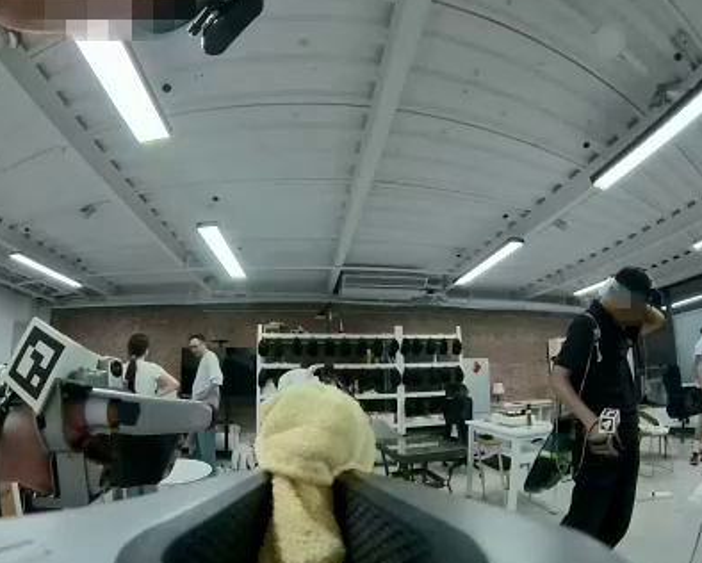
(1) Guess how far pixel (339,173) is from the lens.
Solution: 2.40m
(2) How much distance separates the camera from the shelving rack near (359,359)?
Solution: 3.84m
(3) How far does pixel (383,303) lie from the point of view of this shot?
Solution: 4.80m
